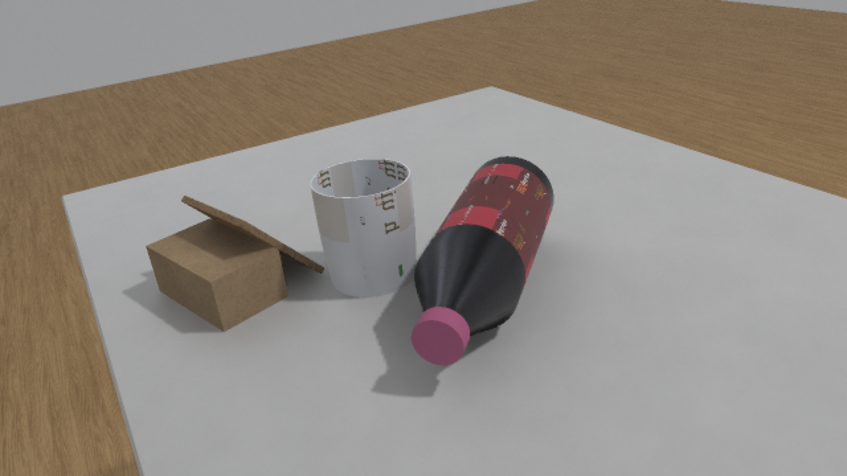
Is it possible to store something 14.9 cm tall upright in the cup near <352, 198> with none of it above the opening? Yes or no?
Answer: no
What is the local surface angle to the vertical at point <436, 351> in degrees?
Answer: approximately 0 degrees
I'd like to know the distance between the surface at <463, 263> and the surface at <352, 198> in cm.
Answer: approximately 9.3 cm
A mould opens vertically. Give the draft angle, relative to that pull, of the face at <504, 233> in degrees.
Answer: approximately 53 degrees
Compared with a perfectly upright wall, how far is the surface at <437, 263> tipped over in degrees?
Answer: approximately 51 degrees
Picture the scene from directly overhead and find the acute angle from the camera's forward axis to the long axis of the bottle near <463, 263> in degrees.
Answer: approximately 21 degrees
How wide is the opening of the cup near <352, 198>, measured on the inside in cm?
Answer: approximately 6.7 cm
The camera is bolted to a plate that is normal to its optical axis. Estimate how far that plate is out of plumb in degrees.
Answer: approximately 28 degrees
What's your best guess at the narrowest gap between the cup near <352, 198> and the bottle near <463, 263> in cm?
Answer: approximately 2.0 cm
